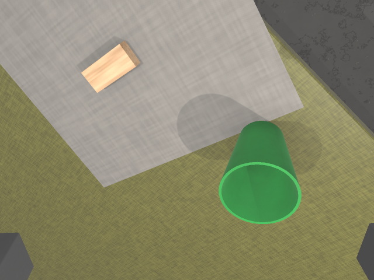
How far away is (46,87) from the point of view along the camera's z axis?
0.454 m

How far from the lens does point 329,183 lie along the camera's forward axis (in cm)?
43.2

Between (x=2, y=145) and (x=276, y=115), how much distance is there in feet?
1.514

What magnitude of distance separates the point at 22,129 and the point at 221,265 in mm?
425

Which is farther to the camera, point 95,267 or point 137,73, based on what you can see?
point 95,267

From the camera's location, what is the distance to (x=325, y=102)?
37.4cm

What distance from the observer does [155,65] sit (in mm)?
398

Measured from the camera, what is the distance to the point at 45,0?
0.386 meters

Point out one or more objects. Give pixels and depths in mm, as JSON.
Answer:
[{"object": "cup", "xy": [260, 182], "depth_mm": 393}, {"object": "block", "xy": [111, 67], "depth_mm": 394}]

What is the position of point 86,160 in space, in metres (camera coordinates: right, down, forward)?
(-0.167, 0.034, 0.513)

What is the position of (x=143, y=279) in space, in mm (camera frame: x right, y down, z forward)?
(-91, 295, 655)

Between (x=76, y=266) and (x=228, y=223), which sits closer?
(x=228, y=223)

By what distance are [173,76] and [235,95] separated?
0.084 m

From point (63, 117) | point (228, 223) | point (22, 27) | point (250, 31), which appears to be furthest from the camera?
point (228, 223)

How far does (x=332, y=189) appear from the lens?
0.436 metres

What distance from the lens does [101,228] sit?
1.962 ft

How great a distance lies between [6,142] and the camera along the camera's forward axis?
21.04 inches

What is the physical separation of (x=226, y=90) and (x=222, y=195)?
0.449 ft
